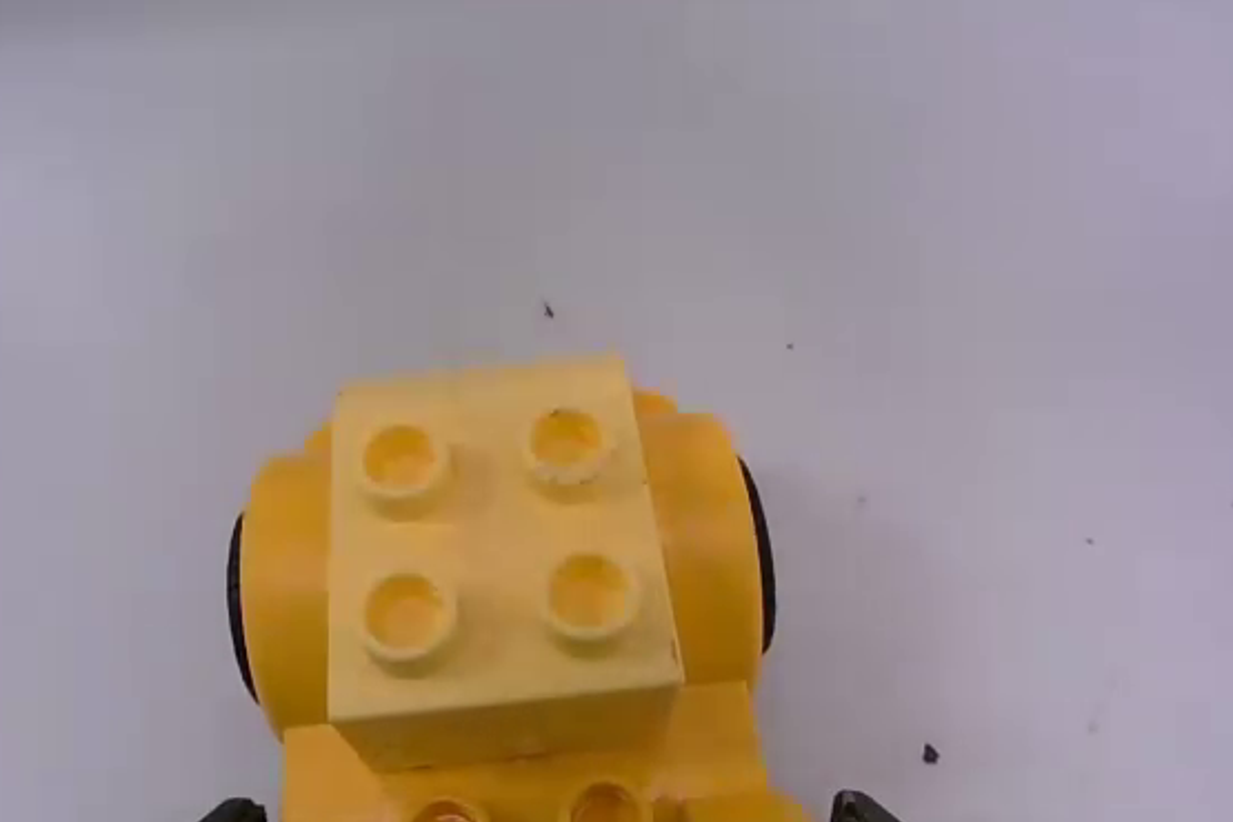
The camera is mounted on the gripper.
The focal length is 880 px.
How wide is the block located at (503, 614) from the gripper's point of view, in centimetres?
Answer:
3.0 centimetres
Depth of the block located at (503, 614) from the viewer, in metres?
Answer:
0.076 metres
